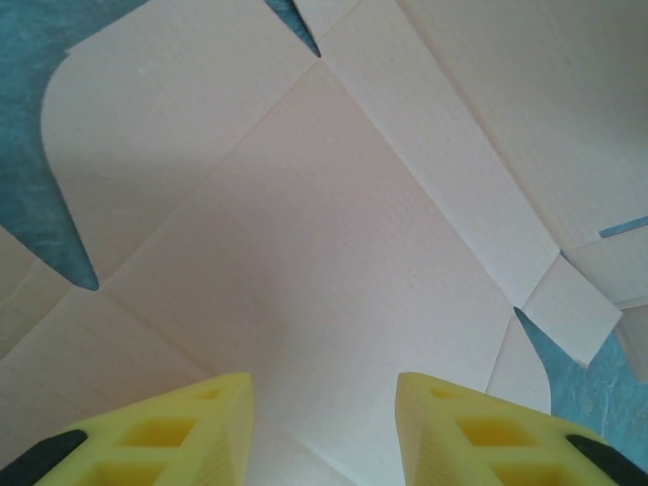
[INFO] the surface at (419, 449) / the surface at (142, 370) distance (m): 0.062
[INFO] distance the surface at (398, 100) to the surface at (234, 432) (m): 0.135
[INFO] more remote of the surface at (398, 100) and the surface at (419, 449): surface at (398, 100)
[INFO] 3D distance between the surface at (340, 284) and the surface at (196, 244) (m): 0.050
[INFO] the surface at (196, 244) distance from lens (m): 0.102
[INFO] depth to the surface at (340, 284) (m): 0.131
